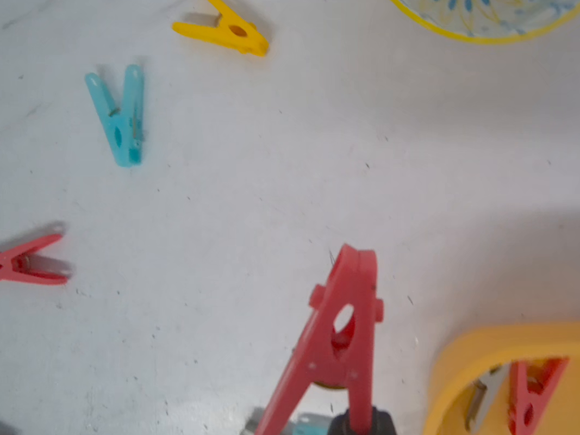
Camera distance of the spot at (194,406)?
Roughly 24.8 centimetres.
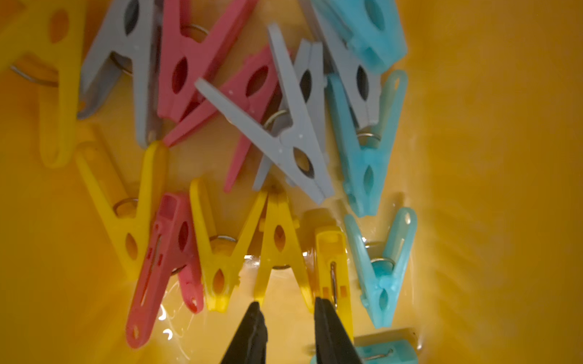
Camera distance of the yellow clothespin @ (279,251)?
Roughly 10.1 centimetres.
